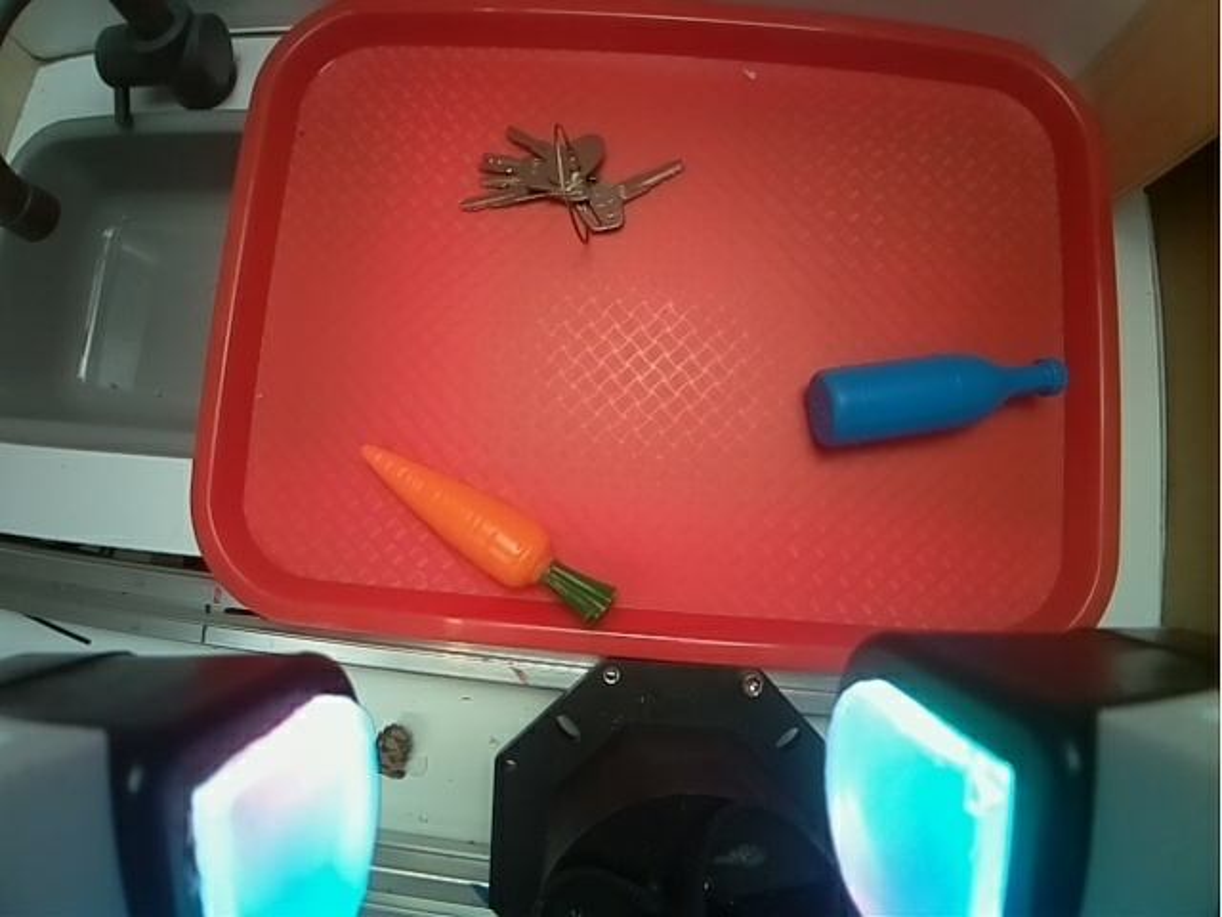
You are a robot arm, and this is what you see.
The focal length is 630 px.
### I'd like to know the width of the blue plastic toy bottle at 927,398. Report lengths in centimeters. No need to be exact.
3 centimeters

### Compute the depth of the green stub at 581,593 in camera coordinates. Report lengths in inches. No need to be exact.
11 inches

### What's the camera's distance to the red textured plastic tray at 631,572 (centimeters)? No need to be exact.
29 centimeters

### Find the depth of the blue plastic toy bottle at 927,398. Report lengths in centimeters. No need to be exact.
26 centimeters

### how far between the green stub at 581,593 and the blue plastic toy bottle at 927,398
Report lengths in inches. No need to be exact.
7 inches

